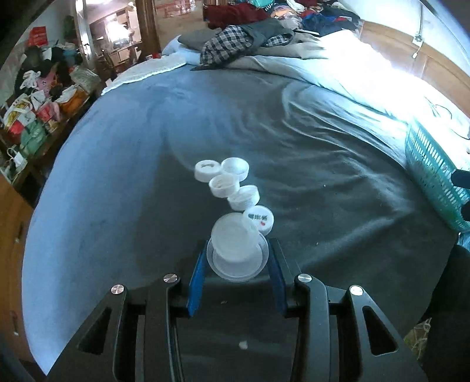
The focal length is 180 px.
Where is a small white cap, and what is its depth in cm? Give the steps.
Pixel: (208, 169)
Endpoints: (194, 171), (221, 171)
Apparent size = 221 − 194 = 27 px
Real size ≈ 3.0 cm
Depth = focal length × real size / apparent size = 180 × 3.0 / 27 = 20.0 cm
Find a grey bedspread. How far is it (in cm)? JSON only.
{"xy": [123, 210], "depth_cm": 18.4}
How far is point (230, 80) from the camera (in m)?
0.456
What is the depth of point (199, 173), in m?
0.193
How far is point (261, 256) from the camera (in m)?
0.114
